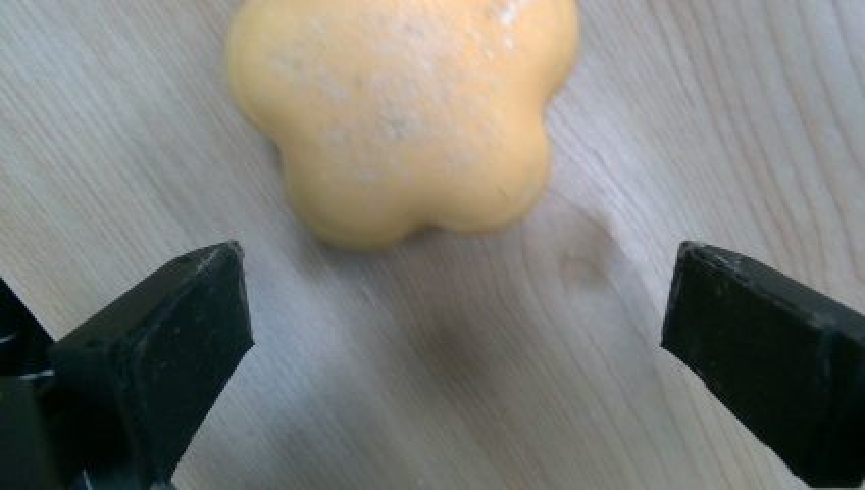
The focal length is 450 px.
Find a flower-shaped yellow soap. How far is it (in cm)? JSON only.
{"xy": [402, 113], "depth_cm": 7.4}
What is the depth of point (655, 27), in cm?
10.3
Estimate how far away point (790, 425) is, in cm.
6.3
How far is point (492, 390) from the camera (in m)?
0.118
